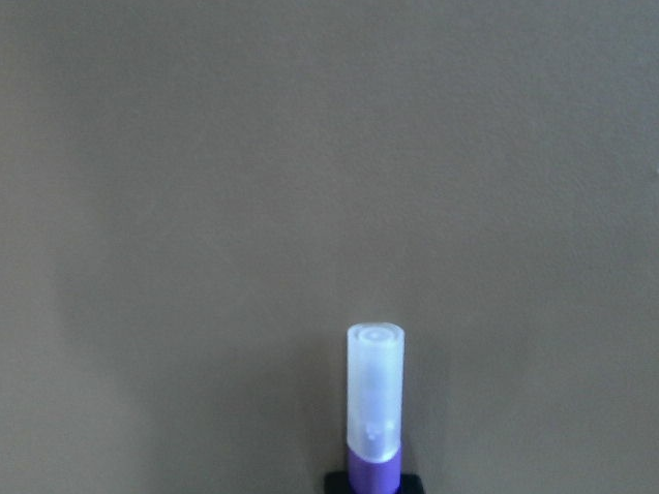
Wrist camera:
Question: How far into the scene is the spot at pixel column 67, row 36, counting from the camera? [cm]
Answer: 12.4 centimeters

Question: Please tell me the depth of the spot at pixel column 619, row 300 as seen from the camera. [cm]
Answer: 13.5 centimeters

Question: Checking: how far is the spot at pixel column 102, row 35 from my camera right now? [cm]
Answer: 12.3 centimeters

